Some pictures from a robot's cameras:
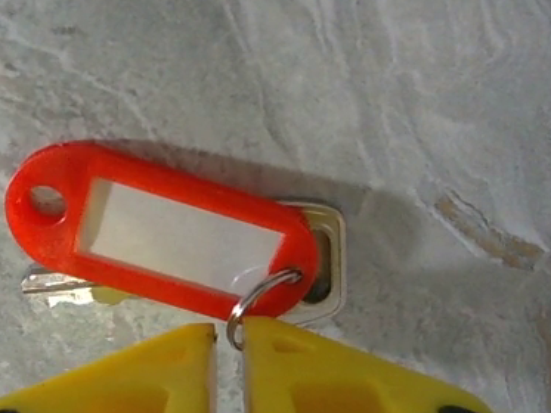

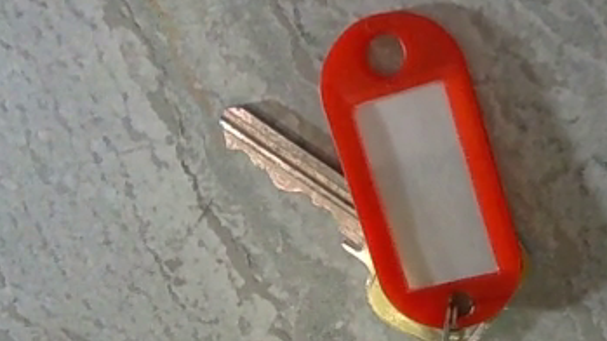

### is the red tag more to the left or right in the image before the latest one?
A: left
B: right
A

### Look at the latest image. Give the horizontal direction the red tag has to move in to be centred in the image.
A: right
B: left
B

